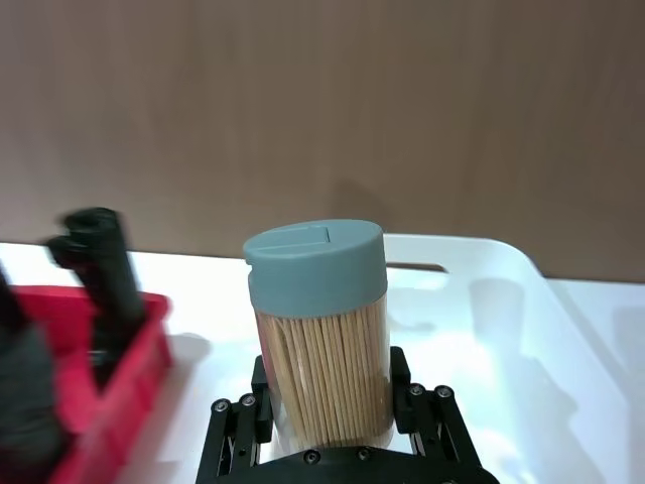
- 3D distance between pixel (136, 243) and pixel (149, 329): 251 millimetres
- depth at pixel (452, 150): 426 millimetres
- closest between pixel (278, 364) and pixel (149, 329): pixel (278, 364)
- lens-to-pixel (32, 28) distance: 401 millimetres
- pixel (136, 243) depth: 541 millimetres
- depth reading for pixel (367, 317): 116 millimetres
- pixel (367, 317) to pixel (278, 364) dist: 32 millimetres
